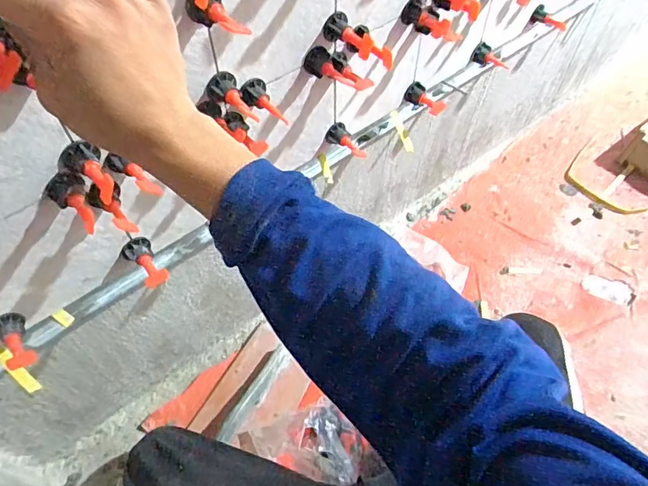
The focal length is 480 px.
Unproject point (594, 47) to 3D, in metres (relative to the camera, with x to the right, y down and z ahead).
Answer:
(0.659, -0.476, 1.166)

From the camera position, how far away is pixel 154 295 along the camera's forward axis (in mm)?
673

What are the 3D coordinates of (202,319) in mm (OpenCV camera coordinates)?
(-201, 126, 794)

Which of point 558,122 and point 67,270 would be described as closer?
point 67,270

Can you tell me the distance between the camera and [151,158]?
0.28 m

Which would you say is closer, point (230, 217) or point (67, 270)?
point (230, 217)

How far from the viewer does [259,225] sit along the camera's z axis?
27.3 centimetres

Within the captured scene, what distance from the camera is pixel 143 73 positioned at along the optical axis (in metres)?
0.26

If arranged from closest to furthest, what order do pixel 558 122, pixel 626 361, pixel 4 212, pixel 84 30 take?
pixel 84 30 → pixel 4 212 → pixel 626 361 → pixel 558 122

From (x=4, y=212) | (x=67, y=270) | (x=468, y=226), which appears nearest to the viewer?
(x=4, y=212)

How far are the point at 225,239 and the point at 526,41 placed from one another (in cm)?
84.4

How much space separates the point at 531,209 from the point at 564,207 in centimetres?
8.2

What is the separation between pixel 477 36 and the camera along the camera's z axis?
29.09 inches

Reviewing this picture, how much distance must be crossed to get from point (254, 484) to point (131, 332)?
0.895 ft

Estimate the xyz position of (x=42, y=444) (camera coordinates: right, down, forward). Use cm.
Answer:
(-42.3, 30.4, 72.1)

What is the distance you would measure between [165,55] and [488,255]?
0.87 meters

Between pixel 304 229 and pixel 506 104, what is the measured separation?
0.92 m

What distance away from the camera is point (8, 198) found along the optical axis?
41.4cm

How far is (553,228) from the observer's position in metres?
1.06

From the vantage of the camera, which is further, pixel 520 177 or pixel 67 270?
pixel 520 177

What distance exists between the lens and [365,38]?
1.665ft

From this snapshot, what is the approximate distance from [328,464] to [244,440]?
15.4 cm

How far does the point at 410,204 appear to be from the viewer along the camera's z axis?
41.94 inches
